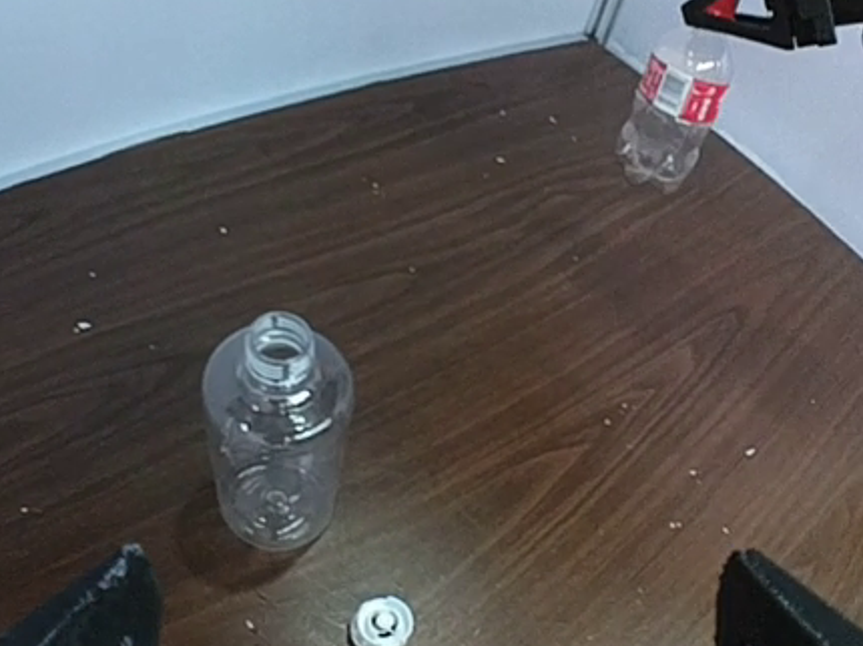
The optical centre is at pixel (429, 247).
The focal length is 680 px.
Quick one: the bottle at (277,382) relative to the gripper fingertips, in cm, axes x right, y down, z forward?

-6.2, 0.1, 16.7

